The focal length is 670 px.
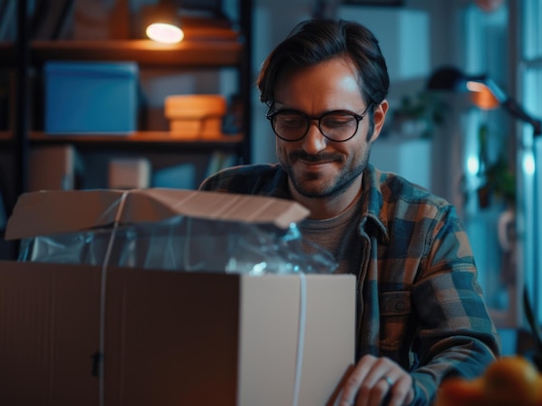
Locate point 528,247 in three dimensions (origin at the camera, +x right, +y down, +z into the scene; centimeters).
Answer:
(129, 22, 337)

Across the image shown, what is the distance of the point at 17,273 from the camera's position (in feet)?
2.75

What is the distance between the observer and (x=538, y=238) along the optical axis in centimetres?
331

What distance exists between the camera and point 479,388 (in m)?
0.49

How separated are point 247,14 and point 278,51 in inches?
67.7

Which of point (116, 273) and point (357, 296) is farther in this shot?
point (357, 296)

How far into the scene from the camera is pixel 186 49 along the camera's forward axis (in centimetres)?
290

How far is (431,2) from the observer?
379 centimetres

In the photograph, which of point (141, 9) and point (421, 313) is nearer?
point (421, 313)

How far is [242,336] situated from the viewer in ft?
2.12

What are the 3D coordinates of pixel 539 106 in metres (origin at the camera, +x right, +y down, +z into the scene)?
(1.37, -0.49, 3.45)

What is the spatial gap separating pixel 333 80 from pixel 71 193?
0.55 metres

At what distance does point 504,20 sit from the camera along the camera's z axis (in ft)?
12.2

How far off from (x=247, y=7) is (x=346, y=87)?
5.96 ft

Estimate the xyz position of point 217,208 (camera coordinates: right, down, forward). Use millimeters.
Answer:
(-55, 6, 696)

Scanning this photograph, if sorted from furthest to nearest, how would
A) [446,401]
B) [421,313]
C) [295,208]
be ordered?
[421,313] > [295,208] > [446,401]

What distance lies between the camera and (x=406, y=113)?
363 centimetres

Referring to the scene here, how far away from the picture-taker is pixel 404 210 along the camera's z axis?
1.27 m

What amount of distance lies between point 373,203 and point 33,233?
0.65m

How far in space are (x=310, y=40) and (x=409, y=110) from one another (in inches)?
98.6

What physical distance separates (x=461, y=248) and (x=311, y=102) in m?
0.37

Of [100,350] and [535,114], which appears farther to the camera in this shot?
[535,114]

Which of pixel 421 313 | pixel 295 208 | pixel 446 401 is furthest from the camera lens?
pixel 421 313
